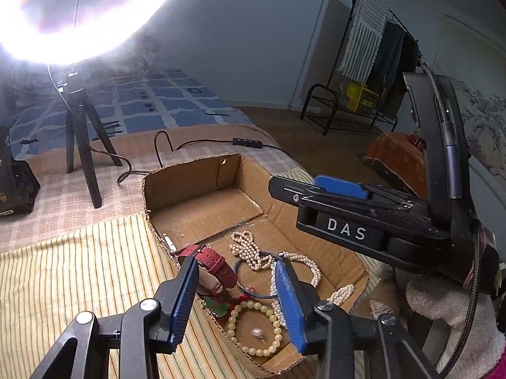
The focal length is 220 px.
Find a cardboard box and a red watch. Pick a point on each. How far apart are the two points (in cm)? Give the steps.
Cardboard box: pixel (203, 200), depth ~ 33.2 cm
Red watch: pixel (215, 264), depth ~ 19.4 cm
Difference across the image ~ 7.0 cm
Depth difference = 33.2 - 19.4 = 13.8 cm
Straight-line distance = sqrt(difference across the image**2 + depth difference**2) = sqrt(7.0**2 + 13.8**2) = 15.5 cm
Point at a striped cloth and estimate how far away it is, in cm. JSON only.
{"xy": [364, 41], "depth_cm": 123.7}
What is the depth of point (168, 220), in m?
0.289
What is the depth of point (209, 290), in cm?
22.5
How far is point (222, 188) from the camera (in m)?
0.359
